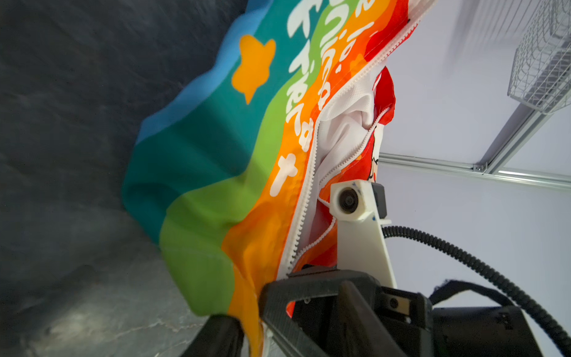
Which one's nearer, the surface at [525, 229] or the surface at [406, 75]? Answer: surface at [406, 75]
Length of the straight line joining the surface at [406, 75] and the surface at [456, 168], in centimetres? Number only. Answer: 43.0
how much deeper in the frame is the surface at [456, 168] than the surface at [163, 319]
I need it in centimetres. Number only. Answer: 64.0
